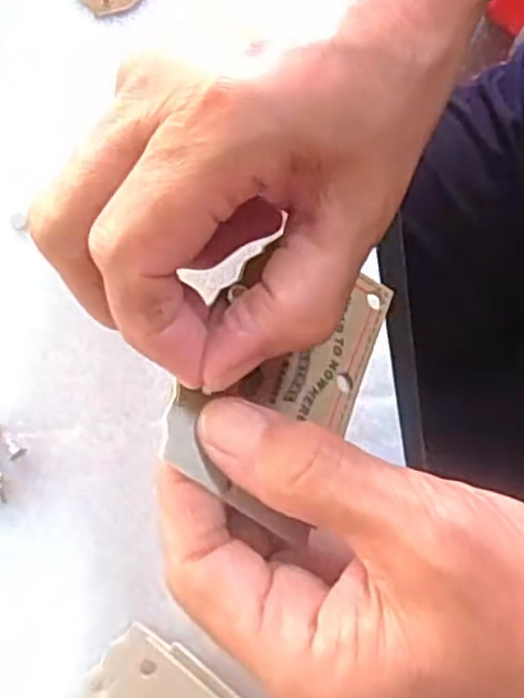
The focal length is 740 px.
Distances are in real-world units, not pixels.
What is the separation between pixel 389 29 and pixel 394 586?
13.2cm

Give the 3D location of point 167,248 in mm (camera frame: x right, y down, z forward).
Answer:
(-21, -23, 165)

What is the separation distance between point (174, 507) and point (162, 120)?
98 millimetres

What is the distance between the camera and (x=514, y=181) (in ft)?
1.312

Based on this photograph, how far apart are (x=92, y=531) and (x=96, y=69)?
0.161m

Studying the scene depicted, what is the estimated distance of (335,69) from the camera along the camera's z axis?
0.163 meters

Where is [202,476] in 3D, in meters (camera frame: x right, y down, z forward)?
(-0.015, 0.032, 0.200)

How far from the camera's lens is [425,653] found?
178 millimetres

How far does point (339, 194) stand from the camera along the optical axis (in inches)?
7.04

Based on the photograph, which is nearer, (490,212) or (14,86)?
(14,86)

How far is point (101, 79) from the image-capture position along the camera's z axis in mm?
260

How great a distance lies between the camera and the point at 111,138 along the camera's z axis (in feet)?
0.552

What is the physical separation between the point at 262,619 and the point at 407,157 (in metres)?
0.117

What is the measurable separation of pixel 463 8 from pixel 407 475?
0.120 meters

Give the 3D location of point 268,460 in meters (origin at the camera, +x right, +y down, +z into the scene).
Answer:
(0.002, 0.026, 0.191)

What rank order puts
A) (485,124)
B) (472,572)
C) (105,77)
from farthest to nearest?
(485,124) → (105,77) → (472,572)

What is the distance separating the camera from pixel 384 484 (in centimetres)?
18.3

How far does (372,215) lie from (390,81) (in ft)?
0.109

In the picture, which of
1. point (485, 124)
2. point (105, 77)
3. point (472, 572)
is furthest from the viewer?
point (485, 124)

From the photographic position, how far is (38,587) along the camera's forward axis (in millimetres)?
261

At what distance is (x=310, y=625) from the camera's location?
0.185 metres

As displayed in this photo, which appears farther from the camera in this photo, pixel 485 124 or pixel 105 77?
pixel 485 124
